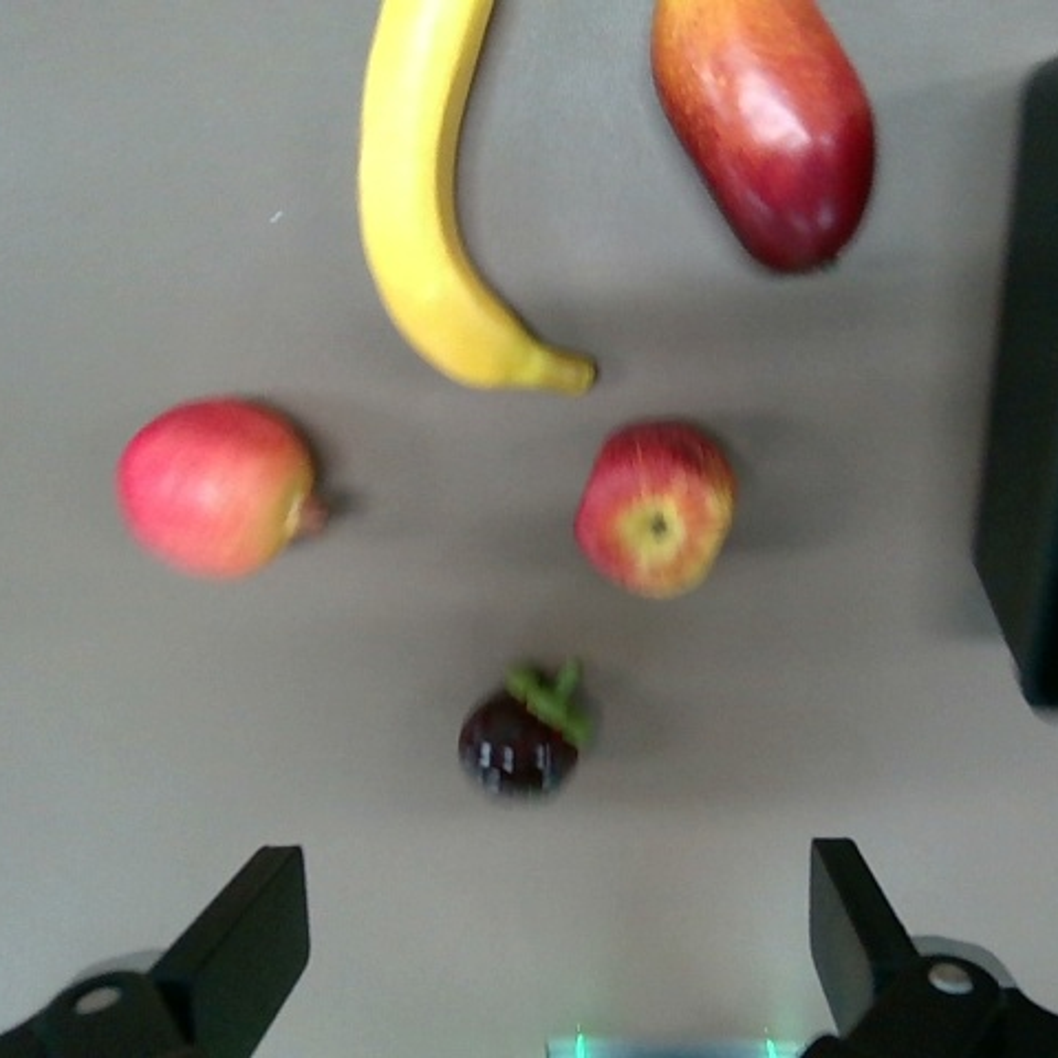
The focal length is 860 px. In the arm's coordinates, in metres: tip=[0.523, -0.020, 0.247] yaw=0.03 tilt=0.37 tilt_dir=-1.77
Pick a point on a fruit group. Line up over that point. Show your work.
Fruit group: at (662, 486)
Where the gripper would land: (632, 476)
Offset right in the image ≈ 0.012 m
Offset up in the image ≈ -0.004 m
Image right, in the arm's axes = (cos(yaw), sin(yaw)) = (cos(0.03), sin(0.03)) = (1.000, 0.030)
Image up, in the arm's axes = (-sin(yaw), cos(yaw)) = (-0.030, 1.000)
Move = offset right * image right + offset up * image up = 0.012 * (1.000, 0.030) + (-0.004) * (-0.030, 1.000) = (0.012, -0.004) m
Target = tip + move = (0.523, -0.020) + (0.012, -0.004) = (0.535, -0.024) m
Length of the move = sqrt(0.012^2 + (-0.004)^2) = 0.013 m
Lined up before moving (within 0.02 m)? 0.013 < 0.02, so yes
